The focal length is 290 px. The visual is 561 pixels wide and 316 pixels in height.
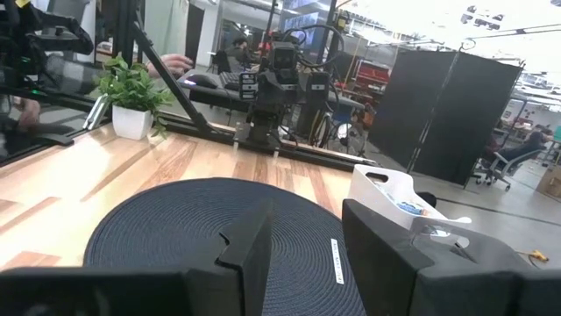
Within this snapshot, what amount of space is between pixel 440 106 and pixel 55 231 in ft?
13.721

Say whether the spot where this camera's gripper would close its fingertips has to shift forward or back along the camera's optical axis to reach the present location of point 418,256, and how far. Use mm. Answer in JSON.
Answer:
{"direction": "back", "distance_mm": 46}

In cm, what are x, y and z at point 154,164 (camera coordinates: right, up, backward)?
(-24.1, -0.8, -54.2)

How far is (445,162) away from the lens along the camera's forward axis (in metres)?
3.951

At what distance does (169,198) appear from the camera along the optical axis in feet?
1.425

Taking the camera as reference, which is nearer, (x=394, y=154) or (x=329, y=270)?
(x=329, y=270)

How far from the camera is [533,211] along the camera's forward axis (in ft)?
12.863

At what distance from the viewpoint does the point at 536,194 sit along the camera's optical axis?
4.703 metres

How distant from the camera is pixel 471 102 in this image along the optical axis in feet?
11.958

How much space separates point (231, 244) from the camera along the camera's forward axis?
69 millimetres

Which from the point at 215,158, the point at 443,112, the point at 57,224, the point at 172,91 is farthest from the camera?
the point at 443,112

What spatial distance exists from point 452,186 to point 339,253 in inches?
173.13

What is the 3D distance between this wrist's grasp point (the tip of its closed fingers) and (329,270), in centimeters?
30.1

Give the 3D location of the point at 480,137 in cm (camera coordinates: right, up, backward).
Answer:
(265.6, 30.8, -377.1)

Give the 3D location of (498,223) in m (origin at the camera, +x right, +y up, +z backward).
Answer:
(2.488, -0.720, -3.243)

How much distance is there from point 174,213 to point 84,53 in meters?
0.837

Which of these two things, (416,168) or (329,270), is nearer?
(329,270)

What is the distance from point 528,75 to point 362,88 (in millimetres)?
2454

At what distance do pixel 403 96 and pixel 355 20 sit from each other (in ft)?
4.494

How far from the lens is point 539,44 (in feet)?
13.586

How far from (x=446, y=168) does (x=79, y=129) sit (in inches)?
171.56

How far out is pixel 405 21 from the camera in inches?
171.34

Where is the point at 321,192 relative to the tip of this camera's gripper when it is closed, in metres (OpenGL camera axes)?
(0.076, -0.051, -0.513)

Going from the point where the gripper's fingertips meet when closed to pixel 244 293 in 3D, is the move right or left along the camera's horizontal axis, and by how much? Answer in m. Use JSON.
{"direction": "left", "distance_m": 0.019}

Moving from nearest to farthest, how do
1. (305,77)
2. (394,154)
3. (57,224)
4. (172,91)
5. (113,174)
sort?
(57,224), (113,174), (305,77), (172,91), (394,154)

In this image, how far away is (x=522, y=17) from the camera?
415.2cm
